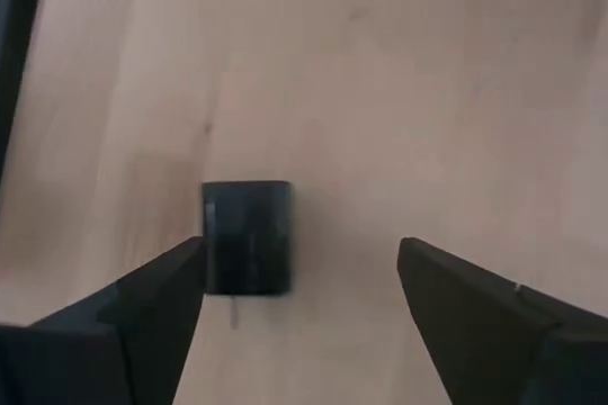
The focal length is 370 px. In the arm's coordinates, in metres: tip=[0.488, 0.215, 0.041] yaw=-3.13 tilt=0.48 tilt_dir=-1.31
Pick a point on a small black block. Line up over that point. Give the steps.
Small black block: pixel (248, 237)
Spot straight below the gripper: (303, 257)
Gap right in the image ≈ -0.017 m
Gap up in the image ≈ 0.008 m
Image right, in the arm's axes = (cos(yaw), sin(yaw)) = (cos(-3.13), sin(-3.13)) = (-1.000, -0.012)
Image up, in the arm's axes = (-sin(yaw), cos(yaw)) = (0.012, -1.000)
Move = gap right × image right + gap up × image up = -0.017 × (-1.000, -0.012) + 0.008 × (0.012, -1.000) = (0.017, -0.008) m
Target = tip + move = (0.488, 0.215) + (0.017, -0.008) = (0.505, 0.207) m
Length of the move = √(0.017² + (-0.008)²) = 0.019 m
Lined up before moving (within 0.02 m)? 0.019 < 0.02, so yes
